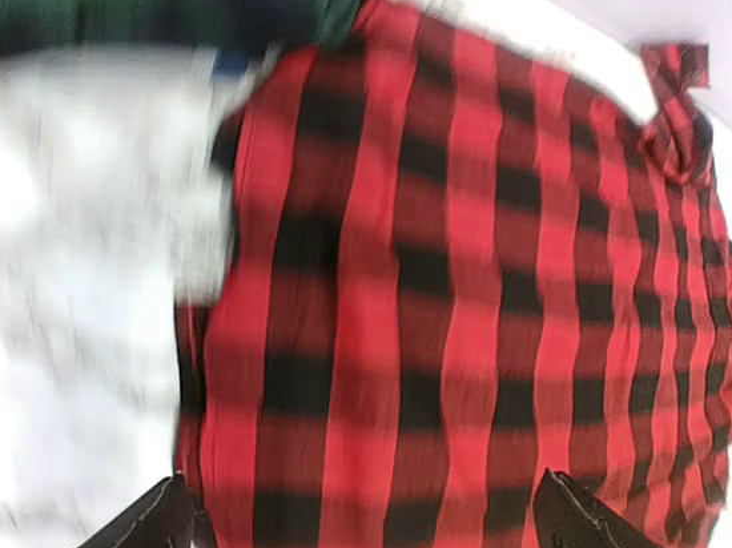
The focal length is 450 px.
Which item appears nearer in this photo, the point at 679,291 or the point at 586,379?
the point at 586,379

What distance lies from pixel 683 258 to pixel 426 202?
0.319 m

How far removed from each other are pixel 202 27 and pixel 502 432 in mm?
302

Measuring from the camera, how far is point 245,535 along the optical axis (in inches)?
8.19

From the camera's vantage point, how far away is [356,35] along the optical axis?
276 mm

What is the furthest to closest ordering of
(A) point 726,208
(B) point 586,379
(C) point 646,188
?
(A) point 726,208 > (C) point 646,188 > (B) point 586,379

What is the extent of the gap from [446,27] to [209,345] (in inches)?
11.69

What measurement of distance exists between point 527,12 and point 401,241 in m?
0.294

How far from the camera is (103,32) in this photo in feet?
0.592

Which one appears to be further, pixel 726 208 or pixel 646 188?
pixel 726 208

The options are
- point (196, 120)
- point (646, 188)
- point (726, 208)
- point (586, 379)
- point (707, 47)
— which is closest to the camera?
point (196, 120)

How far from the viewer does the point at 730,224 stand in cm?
47.8

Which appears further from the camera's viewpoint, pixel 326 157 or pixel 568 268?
pixel 568 268

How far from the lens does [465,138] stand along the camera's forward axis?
304mm

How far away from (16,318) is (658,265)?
1.639 ft

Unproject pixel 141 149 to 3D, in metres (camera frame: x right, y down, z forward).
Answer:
(-0.127, -0.071, 0.227)

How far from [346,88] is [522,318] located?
0.625 ft

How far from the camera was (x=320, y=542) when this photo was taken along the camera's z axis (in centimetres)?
22.1

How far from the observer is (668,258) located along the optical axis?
0.379m

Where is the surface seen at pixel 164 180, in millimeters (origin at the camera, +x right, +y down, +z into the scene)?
(-112, -52, 230)

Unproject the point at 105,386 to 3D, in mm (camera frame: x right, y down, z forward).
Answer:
(-135, 59, 202)

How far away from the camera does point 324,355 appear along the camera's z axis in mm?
238

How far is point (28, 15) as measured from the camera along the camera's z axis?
0.154 meters
